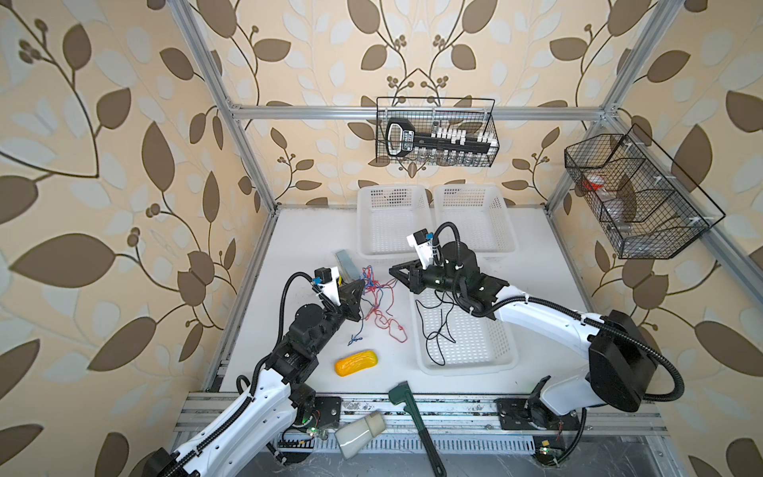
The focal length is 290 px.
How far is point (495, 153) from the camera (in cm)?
85.7
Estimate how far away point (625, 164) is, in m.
0.820
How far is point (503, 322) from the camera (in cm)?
56.2
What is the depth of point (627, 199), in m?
0.804
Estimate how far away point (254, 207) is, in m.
1.148
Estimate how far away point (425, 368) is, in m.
0.732
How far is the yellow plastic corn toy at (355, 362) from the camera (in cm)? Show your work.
True span: about 12.3 cm
Opposite edges: (333, 369), (377, 355)
Apparent span = sqrt((377 - 333)^2 + (369 - 355)^2) = 46 px
Distance = focal length * true span / apparent span = 290 * 12.3 / 46 = 77.5 cm
